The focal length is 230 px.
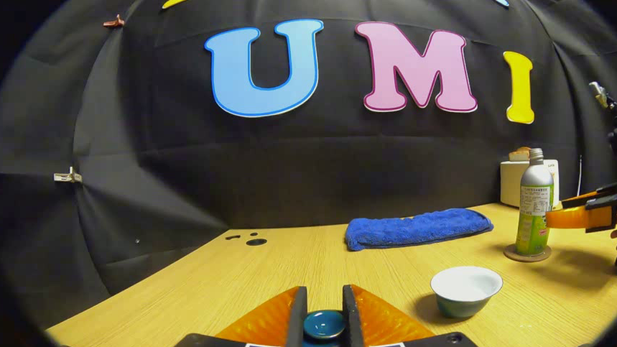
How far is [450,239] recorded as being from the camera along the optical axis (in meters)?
0.412

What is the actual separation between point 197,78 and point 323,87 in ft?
1.155

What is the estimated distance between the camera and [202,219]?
2.118 feet

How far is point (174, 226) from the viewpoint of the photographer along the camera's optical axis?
1.998 feet

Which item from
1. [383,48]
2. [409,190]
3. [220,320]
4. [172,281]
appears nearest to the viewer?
[220,320]

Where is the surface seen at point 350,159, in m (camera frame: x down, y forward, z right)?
(-0.042, 0.600, 0.110)

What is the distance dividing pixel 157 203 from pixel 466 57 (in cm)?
108.6

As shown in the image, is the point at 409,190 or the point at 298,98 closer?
the point at 298,98

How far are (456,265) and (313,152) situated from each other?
17.60 inches

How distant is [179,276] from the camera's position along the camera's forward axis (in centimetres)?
33.8

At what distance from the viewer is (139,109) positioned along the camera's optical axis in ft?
1.781

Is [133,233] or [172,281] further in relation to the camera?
[133,233]

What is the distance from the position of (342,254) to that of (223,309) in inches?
10.59

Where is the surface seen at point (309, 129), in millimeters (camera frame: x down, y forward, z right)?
(-128, 583, 1)

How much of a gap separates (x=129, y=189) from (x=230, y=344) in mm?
689

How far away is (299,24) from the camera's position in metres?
0.509

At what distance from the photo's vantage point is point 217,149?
1.946ft

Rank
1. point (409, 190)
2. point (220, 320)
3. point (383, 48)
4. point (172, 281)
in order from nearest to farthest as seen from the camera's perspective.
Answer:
point (220, 320), point (172, 281), point (383, 48), point (409, 190)

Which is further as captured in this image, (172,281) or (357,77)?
(357,77)

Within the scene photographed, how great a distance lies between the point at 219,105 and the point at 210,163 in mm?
183

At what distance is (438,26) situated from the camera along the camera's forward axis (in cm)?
49.0

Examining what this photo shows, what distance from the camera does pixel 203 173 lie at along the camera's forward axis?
608 mm

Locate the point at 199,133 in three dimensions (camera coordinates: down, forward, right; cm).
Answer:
(-12.6, 57.9, -30.3)
